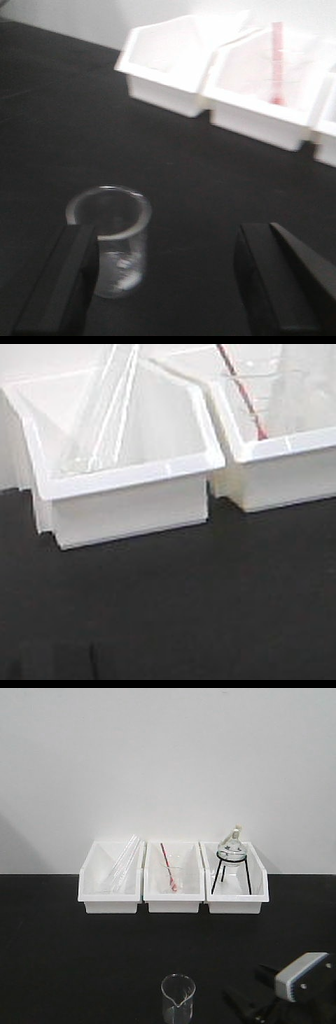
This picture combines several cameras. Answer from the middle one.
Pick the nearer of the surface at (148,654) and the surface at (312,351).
The surface at (148,654).
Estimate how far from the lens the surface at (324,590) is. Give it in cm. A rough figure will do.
59 centimetres.
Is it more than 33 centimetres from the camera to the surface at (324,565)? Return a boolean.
True
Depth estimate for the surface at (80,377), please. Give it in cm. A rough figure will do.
87 centimetres.
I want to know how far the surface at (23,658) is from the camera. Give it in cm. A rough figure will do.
11 centimetres.
